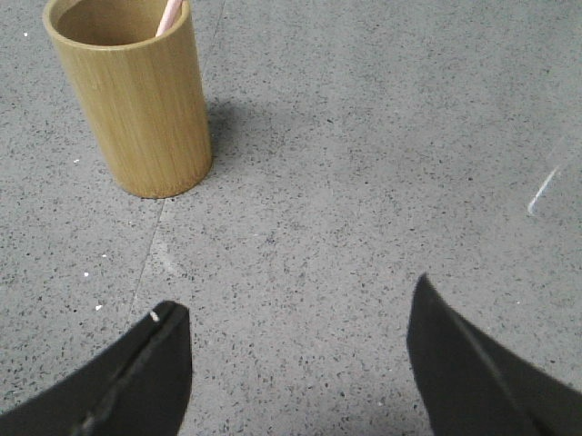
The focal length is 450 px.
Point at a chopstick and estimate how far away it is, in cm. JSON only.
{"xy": [170, 14], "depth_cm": 26.9}
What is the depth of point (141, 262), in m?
0.31
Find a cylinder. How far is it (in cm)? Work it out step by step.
Position in the image: (133, 95)
Opposite edges: (80, 103), (201, 84)
Apparent size = sqrt((201 - 80)^2 + (103 - 84)^2) = 122 px
Physical size ≈ 7.4 cm
Depth = focal length * physical size / apparent size = 450 * 7.4 / 122 = 27.3 cm
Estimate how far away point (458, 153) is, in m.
0.38
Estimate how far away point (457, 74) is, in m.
0.44
